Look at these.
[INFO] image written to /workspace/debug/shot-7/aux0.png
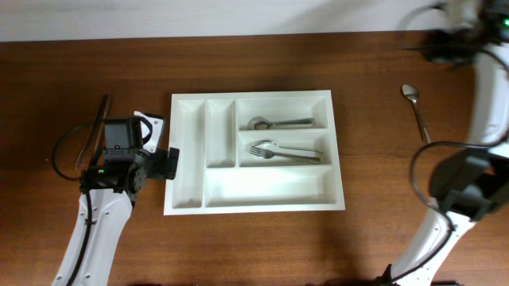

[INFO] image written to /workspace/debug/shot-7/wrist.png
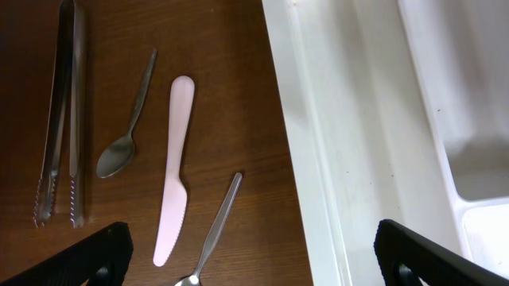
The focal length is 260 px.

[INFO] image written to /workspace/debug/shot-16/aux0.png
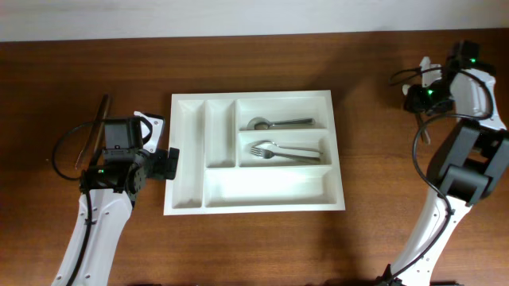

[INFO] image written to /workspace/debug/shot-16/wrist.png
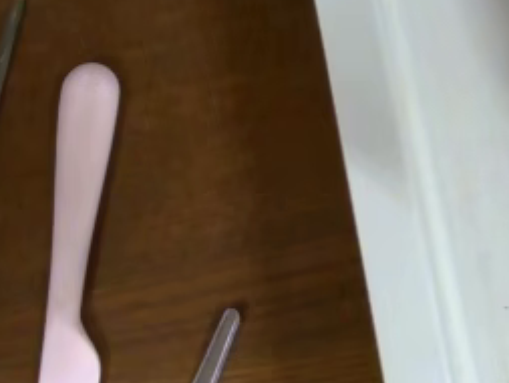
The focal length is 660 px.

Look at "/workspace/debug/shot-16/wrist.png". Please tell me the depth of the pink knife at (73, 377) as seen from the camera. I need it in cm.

23.5

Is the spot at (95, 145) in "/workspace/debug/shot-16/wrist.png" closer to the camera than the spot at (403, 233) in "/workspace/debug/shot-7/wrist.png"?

No.

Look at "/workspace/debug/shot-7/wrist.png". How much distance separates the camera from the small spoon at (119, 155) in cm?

25.3

